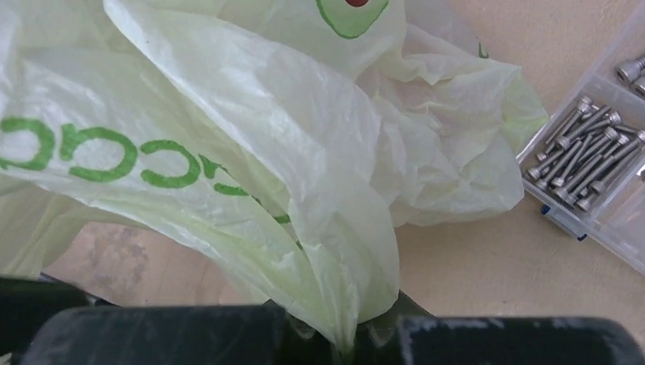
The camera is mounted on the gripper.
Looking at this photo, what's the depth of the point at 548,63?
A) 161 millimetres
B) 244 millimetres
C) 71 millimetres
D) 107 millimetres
B
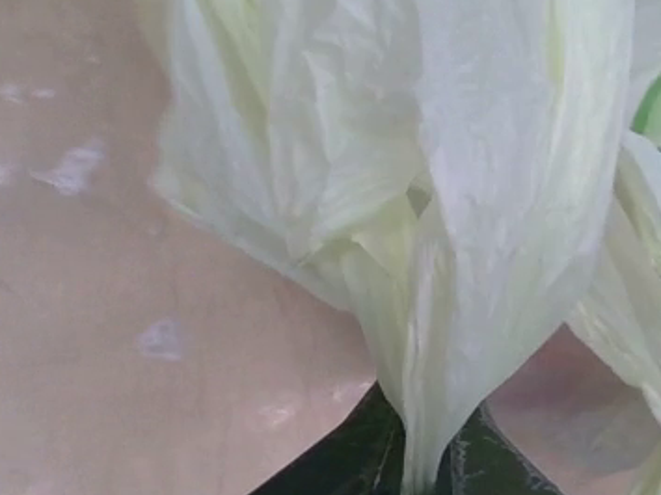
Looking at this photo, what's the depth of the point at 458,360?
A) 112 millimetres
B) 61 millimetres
A
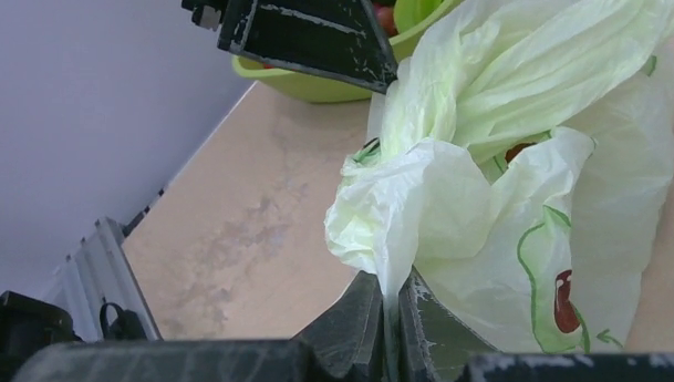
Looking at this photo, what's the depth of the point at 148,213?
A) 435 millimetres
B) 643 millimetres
B
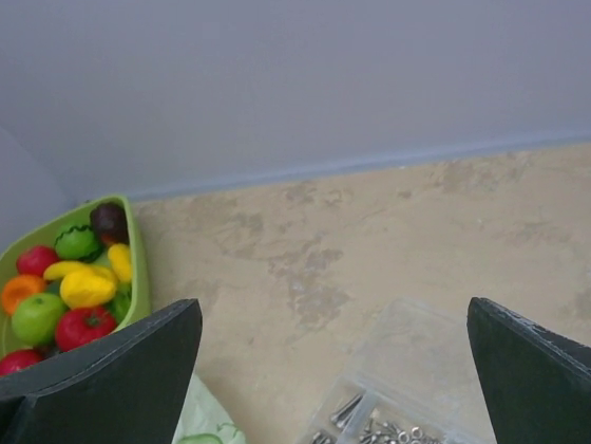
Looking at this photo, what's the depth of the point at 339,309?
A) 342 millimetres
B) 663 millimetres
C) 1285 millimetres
B
